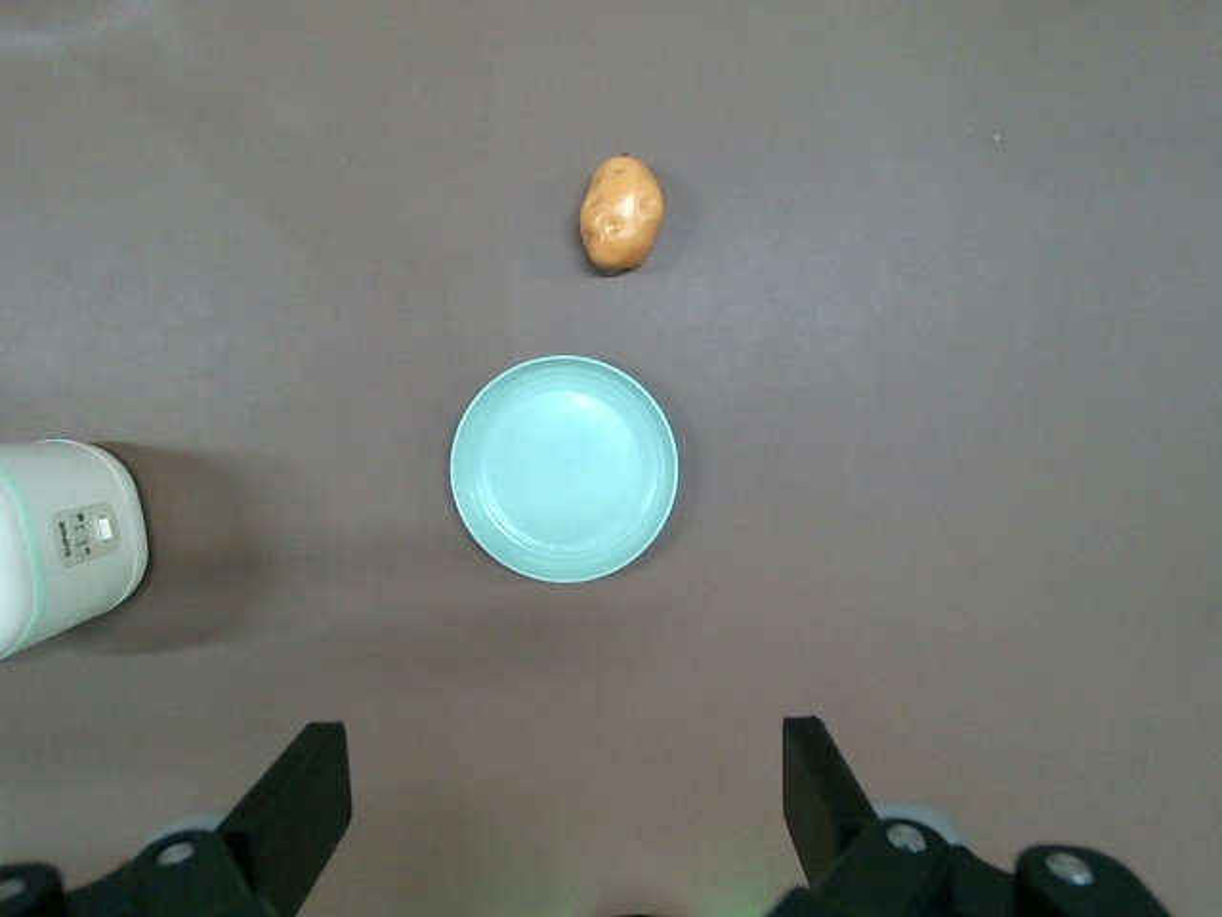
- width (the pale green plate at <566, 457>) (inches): 7.7
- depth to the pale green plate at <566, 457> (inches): 25.9
